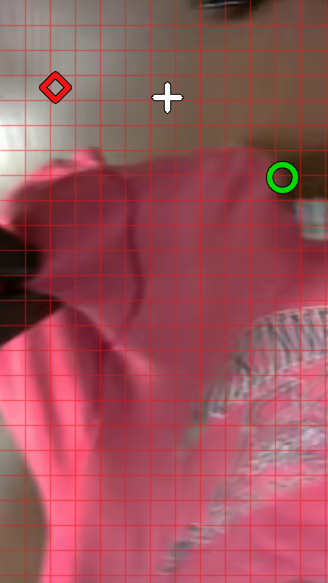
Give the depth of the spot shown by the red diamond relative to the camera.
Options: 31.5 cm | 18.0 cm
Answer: 31.5 cm
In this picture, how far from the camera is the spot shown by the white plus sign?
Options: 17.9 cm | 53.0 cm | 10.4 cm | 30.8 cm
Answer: 30.8 cm
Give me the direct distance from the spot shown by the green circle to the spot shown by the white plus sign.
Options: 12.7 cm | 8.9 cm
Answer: 12.7 cm
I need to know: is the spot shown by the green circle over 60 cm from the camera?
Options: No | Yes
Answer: No
